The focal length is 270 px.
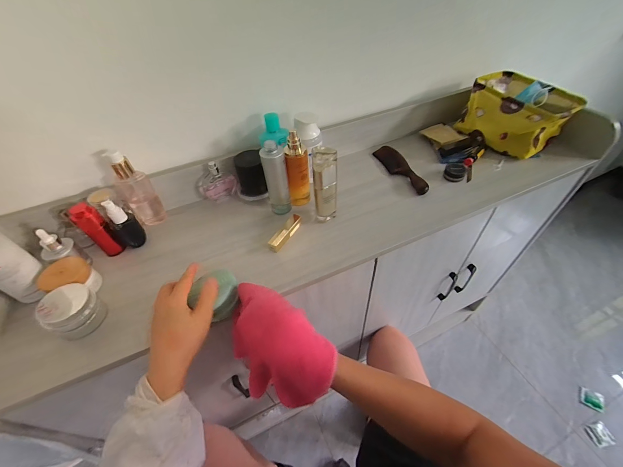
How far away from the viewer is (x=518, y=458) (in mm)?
270

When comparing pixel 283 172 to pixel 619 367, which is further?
pixel 619 367

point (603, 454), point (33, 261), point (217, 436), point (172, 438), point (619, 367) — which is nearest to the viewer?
point (172, 438)

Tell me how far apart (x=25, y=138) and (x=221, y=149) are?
344 mm

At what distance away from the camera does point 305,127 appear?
1.774 ft

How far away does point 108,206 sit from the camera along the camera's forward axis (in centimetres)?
45.2

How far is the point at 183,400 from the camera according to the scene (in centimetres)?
30.4

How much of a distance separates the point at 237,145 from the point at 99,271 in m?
0.350

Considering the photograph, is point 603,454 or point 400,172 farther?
point 603,454

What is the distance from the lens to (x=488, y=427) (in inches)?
12.38

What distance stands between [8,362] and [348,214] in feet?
1.893

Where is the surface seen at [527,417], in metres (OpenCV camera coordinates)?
(0.795, 0.677, 0.997)

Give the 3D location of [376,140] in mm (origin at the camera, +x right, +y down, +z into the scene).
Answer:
(172, -245, 719)

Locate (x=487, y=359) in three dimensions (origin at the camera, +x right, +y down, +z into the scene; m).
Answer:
(0.720, 0.514, 1.110)

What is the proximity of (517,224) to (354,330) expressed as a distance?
0.598m

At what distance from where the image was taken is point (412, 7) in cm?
80.5

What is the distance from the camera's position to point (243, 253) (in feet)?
1.614

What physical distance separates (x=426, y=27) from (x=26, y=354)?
1186 mm

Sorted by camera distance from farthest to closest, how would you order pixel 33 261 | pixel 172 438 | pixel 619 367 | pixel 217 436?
pixel 619 367 → pixel 217 436 → pixel 33 261 → pixel 172 438

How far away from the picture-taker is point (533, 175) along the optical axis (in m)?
0.623

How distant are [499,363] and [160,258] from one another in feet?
4.228

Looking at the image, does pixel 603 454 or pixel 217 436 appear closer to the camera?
pixel 217 436

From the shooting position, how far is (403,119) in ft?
2.369
